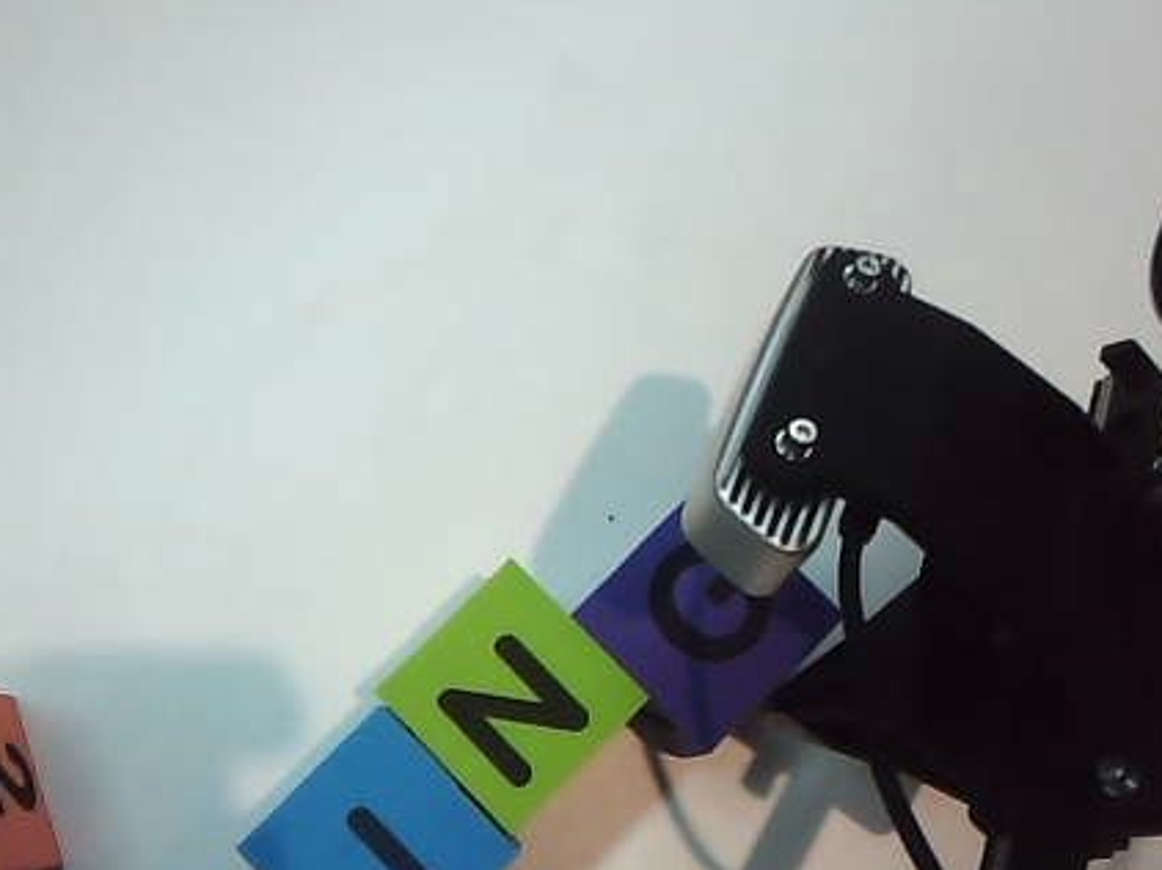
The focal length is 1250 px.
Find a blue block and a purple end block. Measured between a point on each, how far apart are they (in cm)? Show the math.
Blue block: pixel (375, 849), depth ≈ 30.7 cm
Purple end block: pixel (706, 648), depth ≈ 31.5 cm
Gap across the image ≈ 9.6 cm
Depth gap = 31.5 − 30.7 = 0.8 cm
Straight-line distance = √(gap across the image² + depth gap²) = √(9.6² + 0.8²) = 9.6 cm
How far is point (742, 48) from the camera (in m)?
0.398
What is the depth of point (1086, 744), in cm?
23.2
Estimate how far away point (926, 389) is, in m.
0.230
